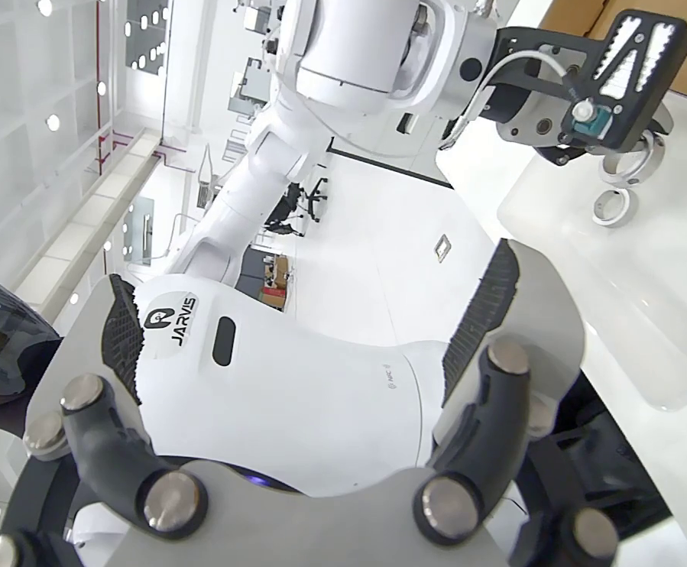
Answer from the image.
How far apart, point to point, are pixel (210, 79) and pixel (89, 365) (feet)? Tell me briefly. I get 19.4 ft.
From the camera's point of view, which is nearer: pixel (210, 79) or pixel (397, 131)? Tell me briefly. Pixel (397, 131) is nearer.
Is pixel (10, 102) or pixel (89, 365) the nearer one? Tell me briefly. pixel (89, 365)
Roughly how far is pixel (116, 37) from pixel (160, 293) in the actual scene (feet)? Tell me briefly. approx 20.3 ft
